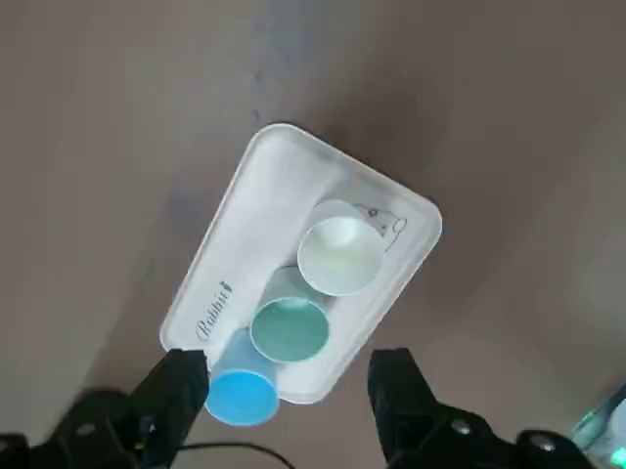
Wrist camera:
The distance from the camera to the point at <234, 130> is 0.366 m.
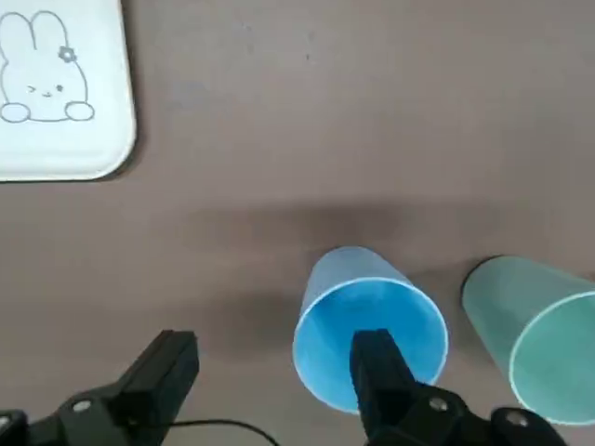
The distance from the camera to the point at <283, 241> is 0.249 m.
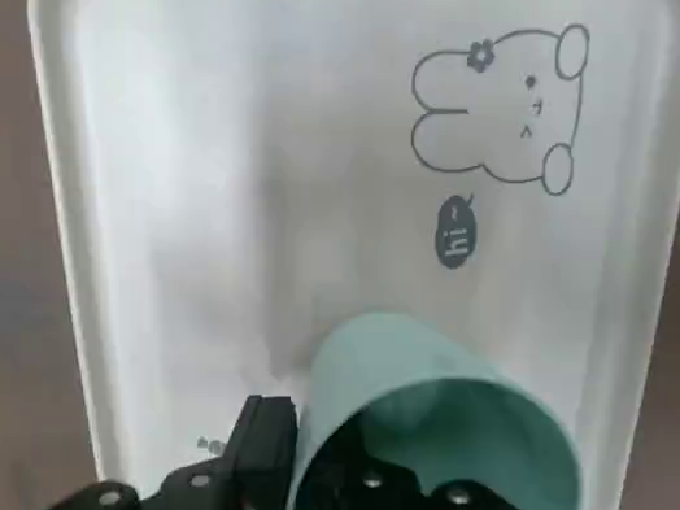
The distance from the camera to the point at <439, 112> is 0.180 m.
